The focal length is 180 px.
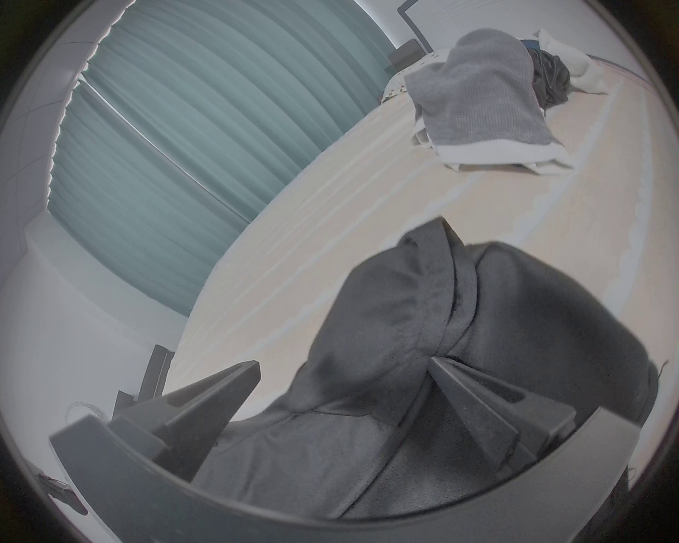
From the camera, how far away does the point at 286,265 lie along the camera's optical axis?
295 millimetres

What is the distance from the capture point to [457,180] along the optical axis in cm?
15.3

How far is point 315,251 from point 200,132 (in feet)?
4.723

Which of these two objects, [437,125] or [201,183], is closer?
[437,125]

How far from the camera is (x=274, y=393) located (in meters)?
0.151

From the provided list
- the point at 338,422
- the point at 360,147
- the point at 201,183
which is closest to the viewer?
the point at 338,422

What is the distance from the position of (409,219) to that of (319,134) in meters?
1.296

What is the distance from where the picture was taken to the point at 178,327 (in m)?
1.748

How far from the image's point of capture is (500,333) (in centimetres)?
7.0

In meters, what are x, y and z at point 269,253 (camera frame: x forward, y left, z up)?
(0.397, 0.155, 0.041)

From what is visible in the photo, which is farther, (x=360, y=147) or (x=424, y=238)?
(x=360, y=147)

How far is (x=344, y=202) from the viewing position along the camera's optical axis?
0.939ft

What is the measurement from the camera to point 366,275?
5.02 inches

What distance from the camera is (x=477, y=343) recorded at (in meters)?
0.076

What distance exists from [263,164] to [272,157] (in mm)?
85

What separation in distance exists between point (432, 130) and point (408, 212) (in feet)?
0.374

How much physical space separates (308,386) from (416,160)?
292mm

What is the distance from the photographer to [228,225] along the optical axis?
1.356m

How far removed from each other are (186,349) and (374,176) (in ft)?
2.673

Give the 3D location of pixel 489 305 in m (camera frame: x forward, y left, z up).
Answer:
(0.081, -0.082, -0.018)

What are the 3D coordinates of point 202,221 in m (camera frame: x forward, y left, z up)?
(1.279, 1.130, 0.419)

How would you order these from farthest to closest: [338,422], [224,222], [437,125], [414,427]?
[224,222], [437,125], [338,422], [414,427]

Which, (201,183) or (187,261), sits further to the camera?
(187,261)
